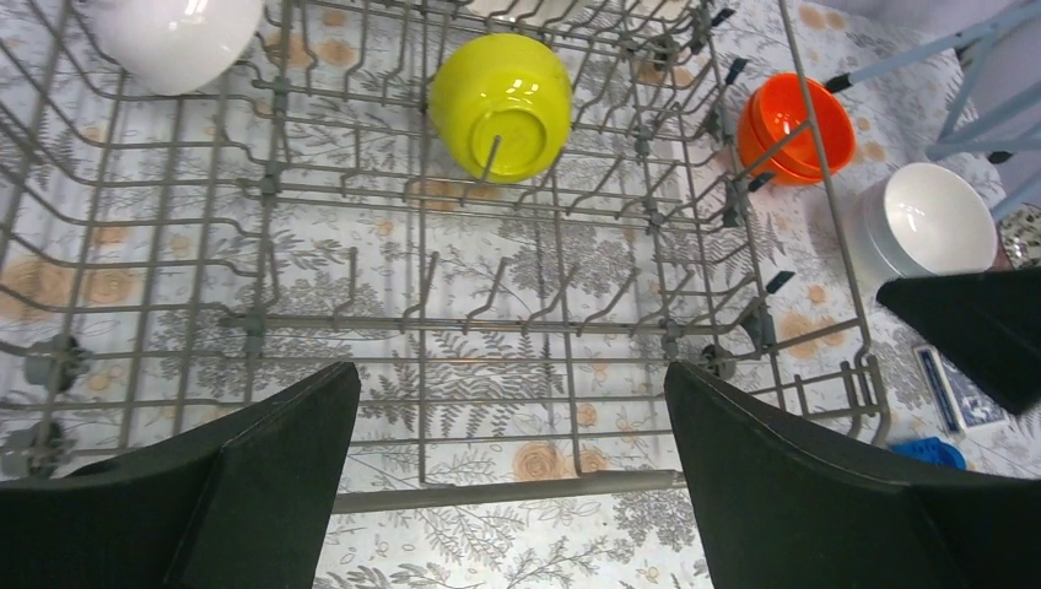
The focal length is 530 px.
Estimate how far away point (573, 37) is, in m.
0.496
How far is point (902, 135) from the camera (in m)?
0.654
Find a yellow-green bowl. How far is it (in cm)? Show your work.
Location: (500, 91)
Opposite edges: (500, 34), (500, 182)
Apparent size = 182 - 34 = 148 px
Actual size ≈ 10.3 cm
Distance from the camera = focal length · actual size / apparent size = 530 · 10.3 / 148 = 36.9 cm
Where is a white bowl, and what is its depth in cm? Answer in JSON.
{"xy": [174, 39], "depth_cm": 32.2}
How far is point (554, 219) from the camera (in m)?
0.469
